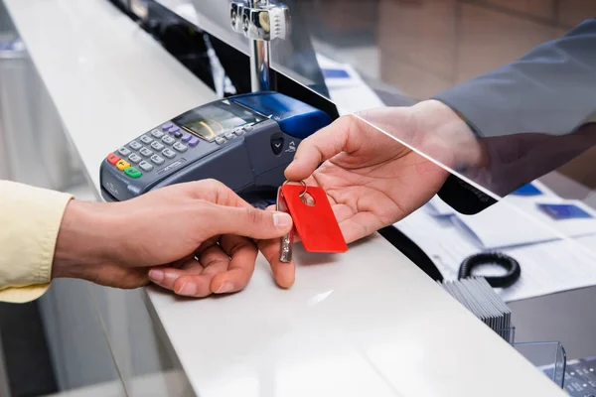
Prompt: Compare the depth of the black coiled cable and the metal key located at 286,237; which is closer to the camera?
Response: The metal key.

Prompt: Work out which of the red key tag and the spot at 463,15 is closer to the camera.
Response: The spot at 463,15.

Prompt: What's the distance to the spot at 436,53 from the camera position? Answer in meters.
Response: 0.711 m.

